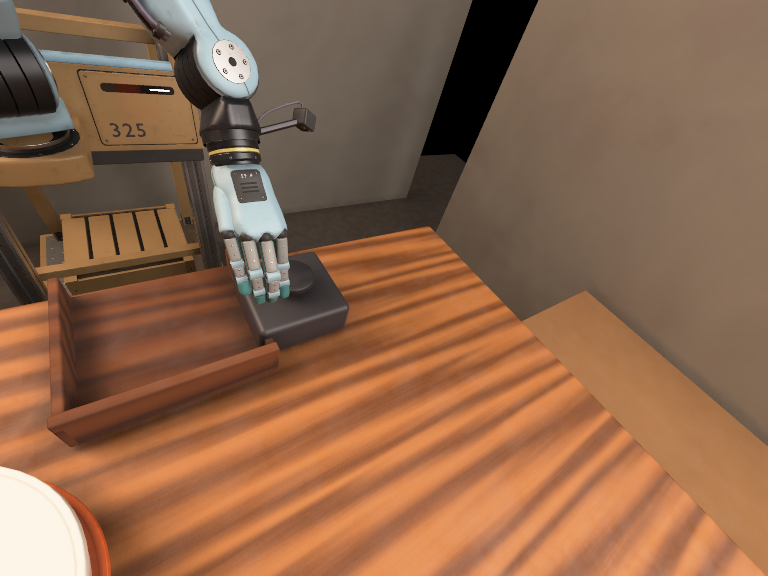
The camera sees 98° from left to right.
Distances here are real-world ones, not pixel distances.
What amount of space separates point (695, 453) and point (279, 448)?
110.1 cm

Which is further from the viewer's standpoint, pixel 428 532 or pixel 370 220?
pixel 370 220

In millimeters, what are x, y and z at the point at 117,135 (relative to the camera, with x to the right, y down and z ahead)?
(-571, -327, 711)

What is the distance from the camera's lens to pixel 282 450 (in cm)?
43.7

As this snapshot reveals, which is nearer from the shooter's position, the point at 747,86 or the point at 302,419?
the point at 302,419

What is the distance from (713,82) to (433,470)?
1.259 meters

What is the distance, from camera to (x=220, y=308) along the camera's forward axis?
0.553m

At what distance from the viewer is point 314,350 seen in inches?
21.63

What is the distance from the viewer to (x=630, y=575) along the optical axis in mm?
437

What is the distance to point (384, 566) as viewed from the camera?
0.381m

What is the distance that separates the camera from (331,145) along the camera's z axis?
5.926 ft

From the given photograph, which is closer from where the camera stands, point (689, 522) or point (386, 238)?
point (689, 522)

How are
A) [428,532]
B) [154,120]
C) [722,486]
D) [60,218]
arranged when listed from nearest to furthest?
[428,532]
[154,120]
[722,486]
[60,218]

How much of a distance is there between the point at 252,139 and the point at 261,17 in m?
1.245

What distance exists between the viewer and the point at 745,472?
890mm

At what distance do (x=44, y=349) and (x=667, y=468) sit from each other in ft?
4.249

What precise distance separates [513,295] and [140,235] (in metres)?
1.582

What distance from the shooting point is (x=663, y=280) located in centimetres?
111.9

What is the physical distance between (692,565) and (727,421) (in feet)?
2.654

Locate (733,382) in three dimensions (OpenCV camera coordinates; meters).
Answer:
(1.090, 0.295, 1.036)

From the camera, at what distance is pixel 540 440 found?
1.766 feet

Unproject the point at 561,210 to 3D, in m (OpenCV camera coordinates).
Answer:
(0.717, -0.313, 1.341)

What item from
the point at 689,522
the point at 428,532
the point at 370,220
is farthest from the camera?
the point at 370,220
